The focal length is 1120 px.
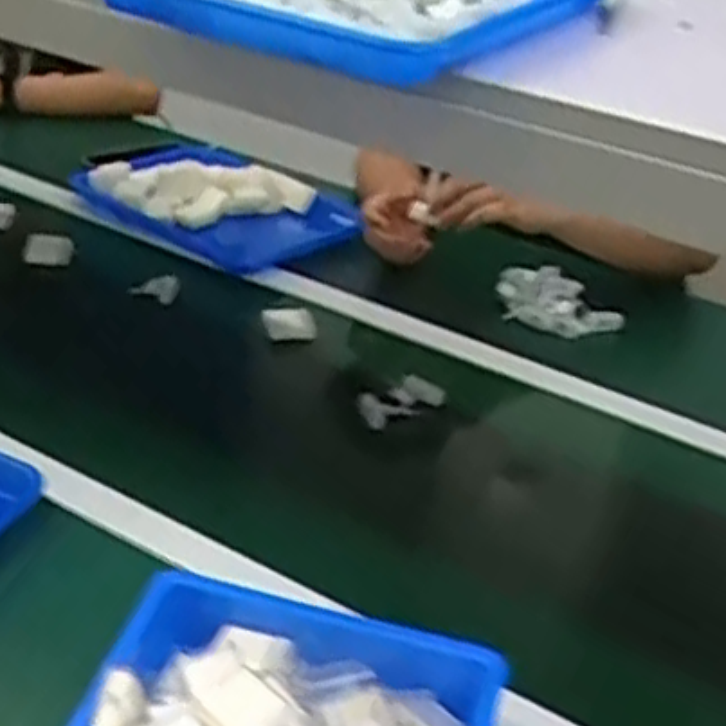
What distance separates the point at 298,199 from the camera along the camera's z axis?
49.45 inches

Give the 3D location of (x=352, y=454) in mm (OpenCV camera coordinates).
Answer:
(-13, 110, 1340)

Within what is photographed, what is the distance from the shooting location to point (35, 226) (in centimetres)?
121.1

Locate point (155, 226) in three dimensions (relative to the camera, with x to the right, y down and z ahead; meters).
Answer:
(-0.218, -0.144, 1.179)

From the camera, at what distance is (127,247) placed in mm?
1197

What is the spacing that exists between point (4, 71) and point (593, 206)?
107.7 cm

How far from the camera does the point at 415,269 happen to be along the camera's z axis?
43.19 inches

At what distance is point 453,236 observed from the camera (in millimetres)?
1080

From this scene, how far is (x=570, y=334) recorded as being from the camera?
106.9 cm

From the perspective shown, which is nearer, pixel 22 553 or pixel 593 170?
pixel 593 170

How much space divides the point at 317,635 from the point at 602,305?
19.31 inches

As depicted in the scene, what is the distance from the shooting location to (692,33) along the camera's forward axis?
2.323ft

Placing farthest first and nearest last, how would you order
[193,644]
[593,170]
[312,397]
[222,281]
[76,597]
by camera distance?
[312,397] → [222,281] → [76,597] → [193,644] → [593,170]

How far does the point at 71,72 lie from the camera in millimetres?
1418

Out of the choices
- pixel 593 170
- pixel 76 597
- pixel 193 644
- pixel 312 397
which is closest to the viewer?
pixel 593 170

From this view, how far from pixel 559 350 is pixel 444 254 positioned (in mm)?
143

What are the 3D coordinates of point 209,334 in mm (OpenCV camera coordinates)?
(-163, -31, 1190)

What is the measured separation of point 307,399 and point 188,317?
0.22 m

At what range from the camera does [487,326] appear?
1.07m

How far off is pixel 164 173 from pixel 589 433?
0.56 metres

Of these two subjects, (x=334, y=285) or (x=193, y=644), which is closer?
(x=193, y=644)

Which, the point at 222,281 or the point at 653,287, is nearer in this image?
the point at 653,287

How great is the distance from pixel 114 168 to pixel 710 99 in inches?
27.81
